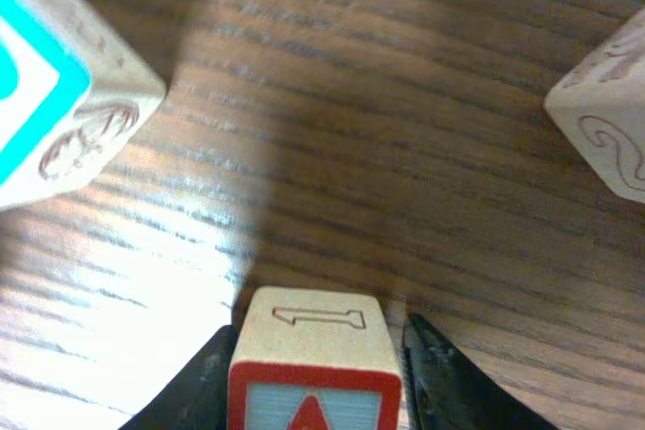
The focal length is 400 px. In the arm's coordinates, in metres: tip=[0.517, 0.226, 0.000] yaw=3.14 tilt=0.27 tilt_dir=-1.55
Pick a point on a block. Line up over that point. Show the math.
Block: pixel (315, 377)
Where the gripper would land: (309, 354)
Offset right in the image ≈ 0.001 m
Offset up in the image ≈ 0.009 m (measured in the arm's xy plane; from this camera angle, the point appears below the landing spot)
Image right, in the arm's axes = (cos(yaw), sin(yaw)) = (cos(3.14), sin(3.14)) = (-1.000, 0.002)
Image up, in the arm's axes = (-sin(yaw), cos(yaw)) = (-0.002, -1.000)
Move = offset right × image right + offset up × image up = 0.001 × (-1.000, 0.002) + 0.009 × (-0.002, -1.000) = (-0.001, -0.009) m
New position = tip + move = (0.517, 0.226) + (-0.001, -0.009) = (0.516, 0.217) m
Distance to move = √((-0.001)² + (-0.009)²) = 0.009 m
Lined up to begin with (within 0.02 m)? 0.009 < 0.02, so yes
